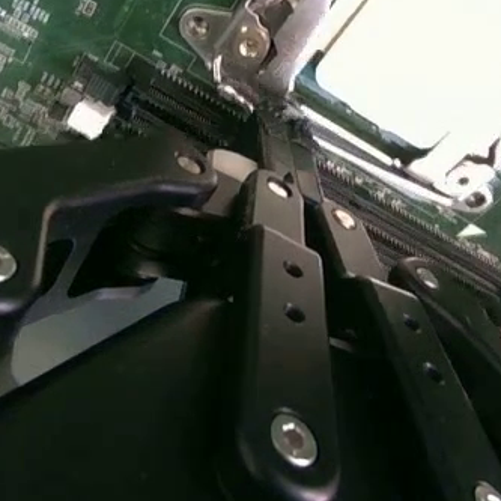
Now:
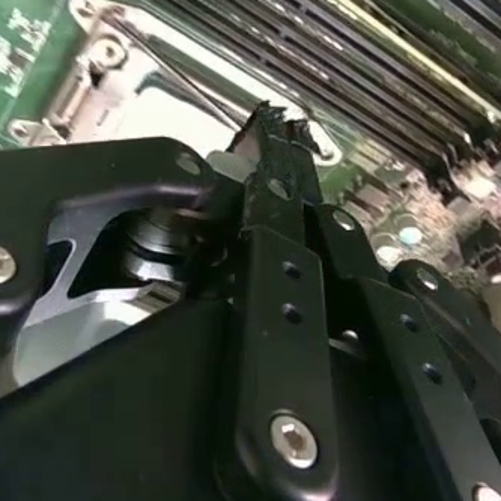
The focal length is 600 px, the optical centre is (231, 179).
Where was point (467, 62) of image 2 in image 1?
out of view
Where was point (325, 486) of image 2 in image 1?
on the gripper
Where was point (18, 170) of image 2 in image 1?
on the gripper
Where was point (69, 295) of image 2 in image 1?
on the gripper
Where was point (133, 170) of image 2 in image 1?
on the gripper
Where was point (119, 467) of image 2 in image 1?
on the gripper
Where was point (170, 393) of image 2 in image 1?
on the gripper
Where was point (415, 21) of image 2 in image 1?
out of view
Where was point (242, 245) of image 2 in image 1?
on the gripper
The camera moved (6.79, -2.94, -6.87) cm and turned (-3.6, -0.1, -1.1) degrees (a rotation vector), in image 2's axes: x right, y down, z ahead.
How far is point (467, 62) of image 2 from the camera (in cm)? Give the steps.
In image 1: out of view, so can't triangulate
Estimated depth ≈ 18.4 cm
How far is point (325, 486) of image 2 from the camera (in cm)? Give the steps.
In image 1: it moves with the camera, so can't triangulate
Estimated depth ≈ 6.0 cm
